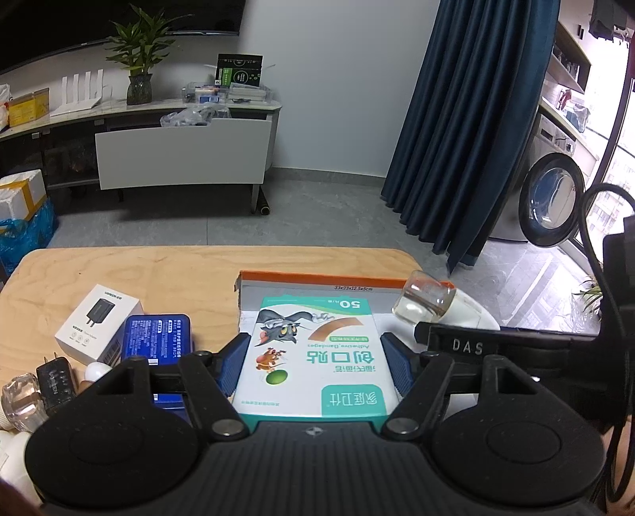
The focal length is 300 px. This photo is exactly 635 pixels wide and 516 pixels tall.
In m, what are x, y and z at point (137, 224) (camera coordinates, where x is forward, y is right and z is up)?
(0.995, -0.694, 0.185)

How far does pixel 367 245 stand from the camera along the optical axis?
46.45 inches

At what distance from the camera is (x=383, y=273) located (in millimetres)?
386

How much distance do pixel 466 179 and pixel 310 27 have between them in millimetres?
962

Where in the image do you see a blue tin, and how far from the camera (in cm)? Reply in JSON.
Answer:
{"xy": [159, 334], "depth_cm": 20.9}

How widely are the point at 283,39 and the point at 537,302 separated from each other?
173.1 cm

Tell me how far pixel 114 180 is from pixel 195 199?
0.427m

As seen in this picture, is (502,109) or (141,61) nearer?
(141,61)

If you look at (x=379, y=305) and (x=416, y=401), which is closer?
(x=416, y=401)

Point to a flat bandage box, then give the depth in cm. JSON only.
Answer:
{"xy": [314, 357], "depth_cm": 13.0}

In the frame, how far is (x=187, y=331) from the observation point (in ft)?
0.721

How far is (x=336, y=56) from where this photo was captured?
44.08 inches

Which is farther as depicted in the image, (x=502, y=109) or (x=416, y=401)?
(x=502, y=109)

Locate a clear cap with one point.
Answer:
[22, 401]

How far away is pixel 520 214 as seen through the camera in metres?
1.288

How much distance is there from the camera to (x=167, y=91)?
104.0 cm

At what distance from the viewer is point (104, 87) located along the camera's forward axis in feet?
2.851

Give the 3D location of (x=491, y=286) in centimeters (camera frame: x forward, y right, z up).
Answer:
(116.0, 79.1, -6.7)

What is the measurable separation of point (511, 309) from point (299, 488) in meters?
1.333

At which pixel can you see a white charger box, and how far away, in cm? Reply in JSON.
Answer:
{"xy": [99, 324], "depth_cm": 20.5}

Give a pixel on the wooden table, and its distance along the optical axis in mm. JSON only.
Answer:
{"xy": [159, 270], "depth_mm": 310}

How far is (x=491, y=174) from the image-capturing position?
901 mm

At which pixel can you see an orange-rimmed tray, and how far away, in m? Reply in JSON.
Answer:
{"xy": [302, 278], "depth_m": 0.277}
